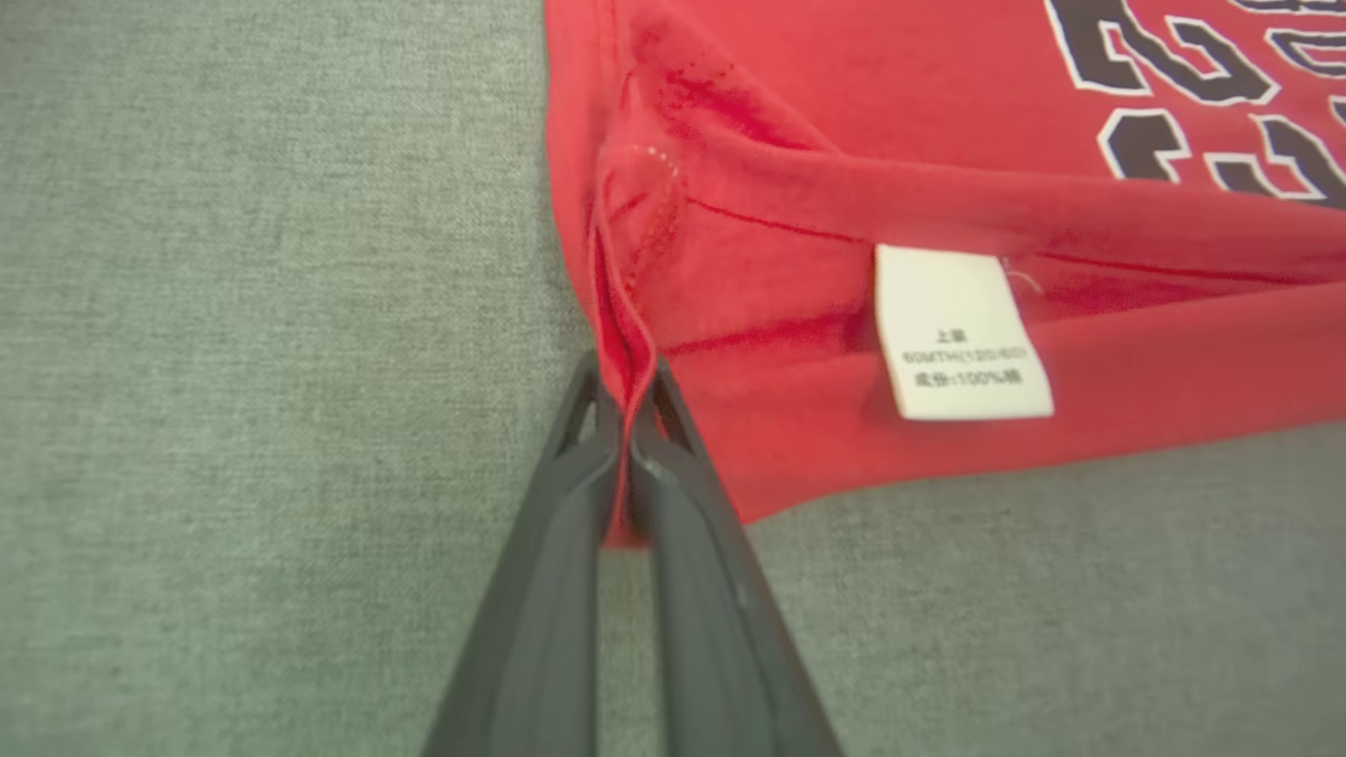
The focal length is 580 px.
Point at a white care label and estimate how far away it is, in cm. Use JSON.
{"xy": [960, 329], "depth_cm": 10.9}
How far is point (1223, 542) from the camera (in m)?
0.125
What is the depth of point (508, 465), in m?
0.106
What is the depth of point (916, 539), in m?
0.113
